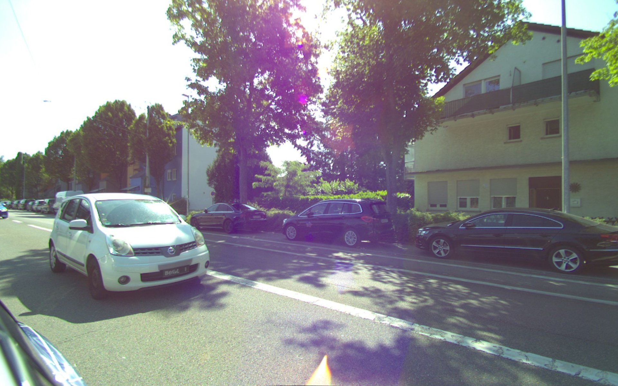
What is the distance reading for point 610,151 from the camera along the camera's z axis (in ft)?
45.1

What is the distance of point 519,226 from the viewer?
774 cm

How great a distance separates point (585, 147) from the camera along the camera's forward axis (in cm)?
1437

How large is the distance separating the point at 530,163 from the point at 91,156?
4143 cm

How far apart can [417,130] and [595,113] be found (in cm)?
896

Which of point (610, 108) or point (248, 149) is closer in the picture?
point (610, 108)

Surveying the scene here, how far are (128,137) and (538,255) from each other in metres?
41.2

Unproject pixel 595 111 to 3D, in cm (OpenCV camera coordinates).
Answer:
(1283, -347, 1416)

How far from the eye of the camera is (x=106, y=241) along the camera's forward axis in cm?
503

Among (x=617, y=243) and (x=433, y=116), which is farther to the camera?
(x=433, y=116)

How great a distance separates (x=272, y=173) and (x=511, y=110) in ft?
51.6

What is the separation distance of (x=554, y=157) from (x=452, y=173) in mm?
4827

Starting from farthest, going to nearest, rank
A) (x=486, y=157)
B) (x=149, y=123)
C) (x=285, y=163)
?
(x=149, y=123) > (x=285, y=163) > (x=486, y=157)

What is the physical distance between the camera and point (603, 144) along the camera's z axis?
13.9 meters

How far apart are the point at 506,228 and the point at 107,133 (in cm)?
4076

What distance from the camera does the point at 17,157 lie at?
70287 mm

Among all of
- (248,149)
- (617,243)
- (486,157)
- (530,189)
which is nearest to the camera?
(617,243)

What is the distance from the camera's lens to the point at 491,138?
17313 mm

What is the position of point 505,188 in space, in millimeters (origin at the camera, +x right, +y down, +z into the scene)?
(10547, -156, 16852)

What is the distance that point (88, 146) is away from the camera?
37314 mm

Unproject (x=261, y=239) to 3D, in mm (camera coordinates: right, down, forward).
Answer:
(-1793, 1944, 13626)

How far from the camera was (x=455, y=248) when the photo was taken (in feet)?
28.3

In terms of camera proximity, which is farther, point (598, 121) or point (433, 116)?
point (598, 121)
